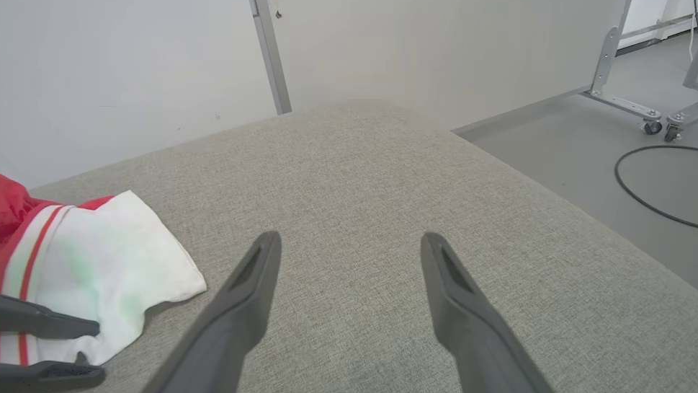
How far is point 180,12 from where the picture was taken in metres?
0.486

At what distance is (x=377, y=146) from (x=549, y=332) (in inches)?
8.62

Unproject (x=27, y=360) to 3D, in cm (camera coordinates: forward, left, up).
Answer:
(19.7, 18.2, -9.3)

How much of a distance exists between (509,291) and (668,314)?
8.5 cm

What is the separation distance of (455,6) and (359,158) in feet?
1.941

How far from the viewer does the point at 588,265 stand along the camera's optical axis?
0.750 feet

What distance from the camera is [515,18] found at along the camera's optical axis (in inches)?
33.58

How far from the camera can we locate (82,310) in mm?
217

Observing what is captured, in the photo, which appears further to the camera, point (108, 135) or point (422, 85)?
point (422, 85)

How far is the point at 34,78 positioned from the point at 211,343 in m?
0.567

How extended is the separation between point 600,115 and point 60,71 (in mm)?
1731

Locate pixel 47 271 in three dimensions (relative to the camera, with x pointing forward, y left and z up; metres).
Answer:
(0.225, 0.193, -0.048)

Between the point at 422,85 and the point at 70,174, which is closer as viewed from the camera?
the point at 70,174

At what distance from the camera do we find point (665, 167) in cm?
119.7

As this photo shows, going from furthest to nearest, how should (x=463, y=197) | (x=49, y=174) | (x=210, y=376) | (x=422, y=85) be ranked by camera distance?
(x=422, y=85), (x=49, y=174), (x=463, y=197), (x=210, y=376)

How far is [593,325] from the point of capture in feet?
0.646

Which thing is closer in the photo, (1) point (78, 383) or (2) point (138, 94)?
(1) point (78, 383)

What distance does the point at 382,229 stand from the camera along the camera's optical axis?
26.3 cm

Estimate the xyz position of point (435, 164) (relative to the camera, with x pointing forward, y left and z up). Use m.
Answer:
(0.328, -0.079, 0.029)

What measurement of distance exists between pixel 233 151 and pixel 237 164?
1.31 inches

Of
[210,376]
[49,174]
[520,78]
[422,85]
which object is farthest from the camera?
[520,78]

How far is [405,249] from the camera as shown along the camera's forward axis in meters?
0.248

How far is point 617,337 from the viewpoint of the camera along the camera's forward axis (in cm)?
19.0
